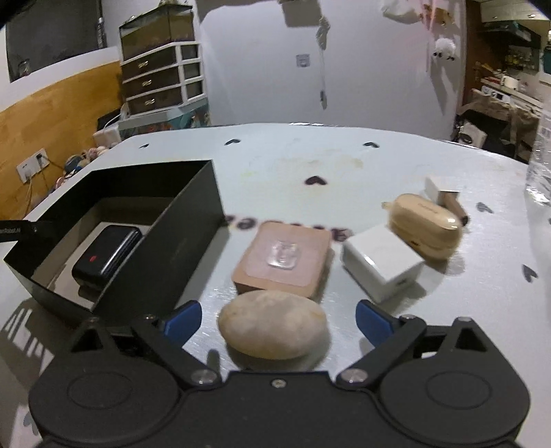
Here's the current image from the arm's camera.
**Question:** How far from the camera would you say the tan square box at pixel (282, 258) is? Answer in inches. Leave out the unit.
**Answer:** 7.8

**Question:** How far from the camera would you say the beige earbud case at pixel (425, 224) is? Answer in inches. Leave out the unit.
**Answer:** 7.5

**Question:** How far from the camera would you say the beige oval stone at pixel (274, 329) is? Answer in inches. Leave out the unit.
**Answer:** 5.5

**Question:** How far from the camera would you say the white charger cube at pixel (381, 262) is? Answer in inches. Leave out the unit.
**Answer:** 6.7

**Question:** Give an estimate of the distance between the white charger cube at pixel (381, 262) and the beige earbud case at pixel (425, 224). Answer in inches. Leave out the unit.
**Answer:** 2.4

